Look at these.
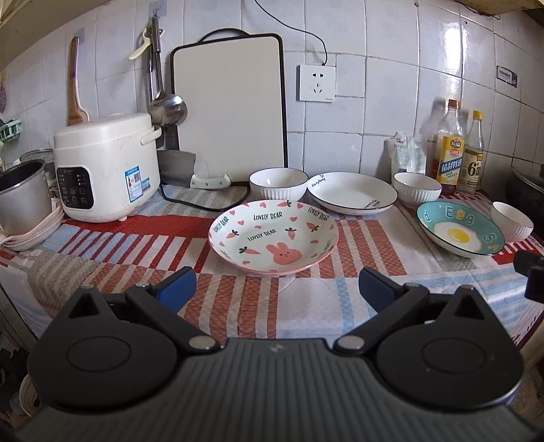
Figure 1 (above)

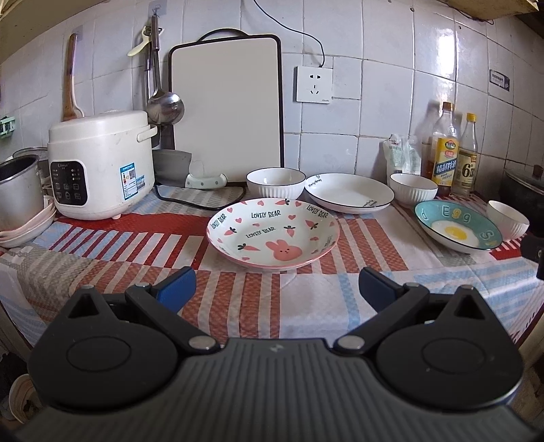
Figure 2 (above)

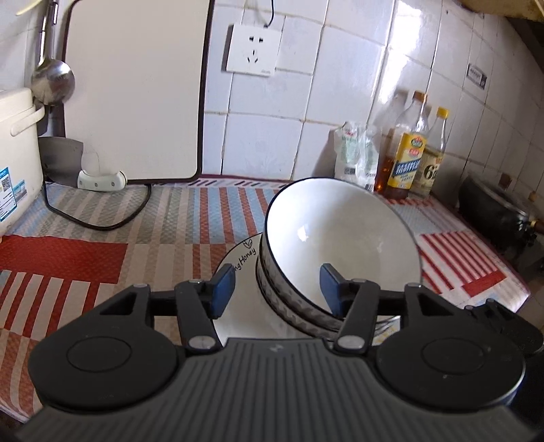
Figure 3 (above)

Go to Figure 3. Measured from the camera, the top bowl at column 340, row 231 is 7.2 inches away.
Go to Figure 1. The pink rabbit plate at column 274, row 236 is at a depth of 16.4 inches.
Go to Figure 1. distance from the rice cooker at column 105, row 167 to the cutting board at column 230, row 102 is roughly 12.4 inches
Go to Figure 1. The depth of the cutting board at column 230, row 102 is 21.7 inches.
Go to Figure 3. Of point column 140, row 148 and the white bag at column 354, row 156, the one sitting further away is the white bag at column 354, row 156.
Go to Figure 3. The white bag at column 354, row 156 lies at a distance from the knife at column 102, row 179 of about 19.2 inches.
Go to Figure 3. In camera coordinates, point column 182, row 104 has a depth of 14.7 inches.
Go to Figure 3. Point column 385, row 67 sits 17.5 inches from the camera.
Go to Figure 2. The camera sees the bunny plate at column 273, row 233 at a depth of 16.1 inches.
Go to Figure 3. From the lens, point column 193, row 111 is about 15.1 inches away.
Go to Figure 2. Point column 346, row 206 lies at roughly 17.6 inches from the camera.
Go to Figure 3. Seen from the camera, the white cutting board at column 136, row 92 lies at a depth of 13.4 inches.
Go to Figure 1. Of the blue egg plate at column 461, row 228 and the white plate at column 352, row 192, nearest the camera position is the blue egg plate.
